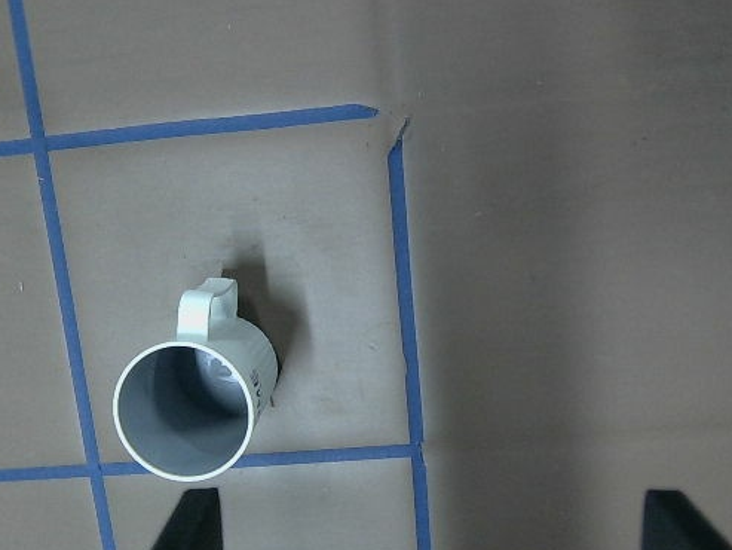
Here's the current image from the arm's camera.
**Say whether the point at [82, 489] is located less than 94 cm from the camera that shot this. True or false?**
true

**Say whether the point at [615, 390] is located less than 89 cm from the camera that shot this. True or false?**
true

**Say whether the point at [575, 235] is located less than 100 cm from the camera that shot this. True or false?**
true

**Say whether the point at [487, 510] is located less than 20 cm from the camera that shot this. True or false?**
false

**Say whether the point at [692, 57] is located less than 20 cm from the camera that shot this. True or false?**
false

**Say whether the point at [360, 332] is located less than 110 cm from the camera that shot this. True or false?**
true

